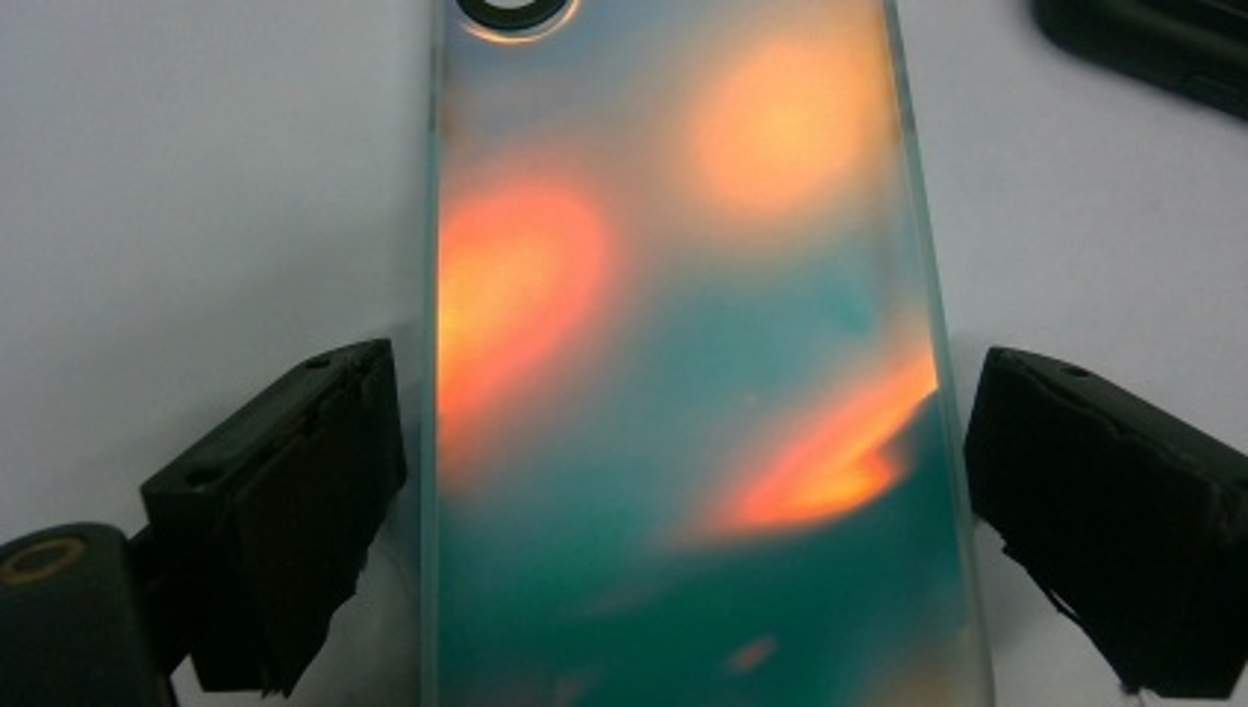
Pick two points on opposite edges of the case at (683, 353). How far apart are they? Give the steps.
Physical span ~ 7.9 cm
Edge pixels: (425, 353), (946, 353)
Span in pixels = 946 - 425 = 521 px
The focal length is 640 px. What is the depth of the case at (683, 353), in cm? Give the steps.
Distance from the camera = focal length * physical span / span in pixels = 640 * 7.9 / 521 = 9.7 cm
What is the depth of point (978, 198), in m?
0.10
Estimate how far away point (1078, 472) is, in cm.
6.8
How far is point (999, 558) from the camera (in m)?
0.09
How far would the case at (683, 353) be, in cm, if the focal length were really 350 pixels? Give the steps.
Distance from the camera = focal length * physical span / span in pixels = 350 * 7.9 / 521 = 5.3 cm
